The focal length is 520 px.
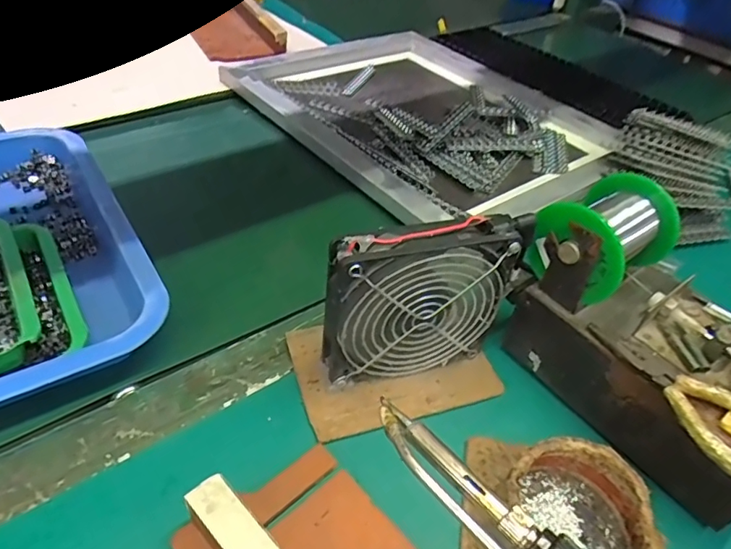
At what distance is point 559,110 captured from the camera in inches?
28.37

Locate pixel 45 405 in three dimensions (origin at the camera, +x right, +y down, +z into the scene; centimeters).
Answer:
(-22.1, 9.0, 36.1)

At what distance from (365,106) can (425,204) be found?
0.836 ft

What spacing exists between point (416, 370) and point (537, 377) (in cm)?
9.6

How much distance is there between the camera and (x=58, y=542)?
0.937 ft

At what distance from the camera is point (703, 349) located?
33.2 centimetres

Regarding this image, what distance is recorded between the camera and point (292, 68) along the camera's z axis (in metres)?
0.786

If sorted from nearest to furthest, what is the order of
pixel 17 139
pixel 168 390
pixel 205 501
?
pixel 205 501 < pixel 168 390 < pixel 17 139

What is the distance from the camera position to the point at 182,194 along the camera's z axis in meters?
0.684

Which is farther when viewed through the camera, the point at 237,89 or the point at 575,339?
the point at 237,89

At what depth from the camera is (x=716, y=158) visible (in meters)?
0.581

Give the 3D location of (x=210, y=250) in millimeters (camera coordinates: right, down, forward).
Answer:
(-208, -33, 700)

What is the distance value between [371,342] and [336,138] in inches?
13.44

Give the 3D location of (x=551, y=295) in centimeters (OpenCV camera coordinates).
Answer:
(13.1, 1.4, 36.5)

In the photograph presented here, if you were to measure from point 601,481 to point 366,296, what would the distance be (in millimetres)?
187

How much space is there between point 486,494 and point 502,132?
569mm

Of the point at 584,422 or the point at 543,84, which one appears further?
the point at 543,84

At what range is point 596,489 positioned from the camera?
1.085ft

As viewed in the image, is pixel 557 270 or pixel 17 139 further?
pixel 17 139

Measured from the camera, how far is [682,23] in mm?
1206

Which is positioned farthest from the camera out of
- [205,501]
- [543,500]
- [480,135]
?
[480,135]

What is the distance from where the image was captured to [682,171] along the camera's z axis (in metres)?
0.569

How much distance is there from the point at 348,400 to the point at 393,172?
29.0cm
